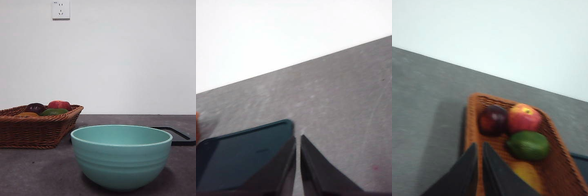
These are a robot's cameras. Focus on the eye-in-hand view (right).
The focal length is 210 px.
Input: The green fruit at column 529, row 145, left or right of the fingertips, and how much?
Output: 9 cm to the right
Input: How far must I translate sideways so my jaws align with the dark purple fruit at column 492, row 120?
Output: 2 cm to the right
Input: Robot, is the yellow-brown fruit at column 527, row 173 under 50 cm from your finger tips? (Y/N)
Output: Y
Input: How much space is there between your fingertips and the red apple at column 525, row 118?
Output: 31 cm
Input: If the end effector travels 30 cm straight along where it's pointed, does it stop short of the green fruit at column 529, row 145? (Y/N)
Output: N
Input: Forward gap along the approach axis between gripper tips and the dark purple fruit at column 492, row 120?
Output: 26 cm
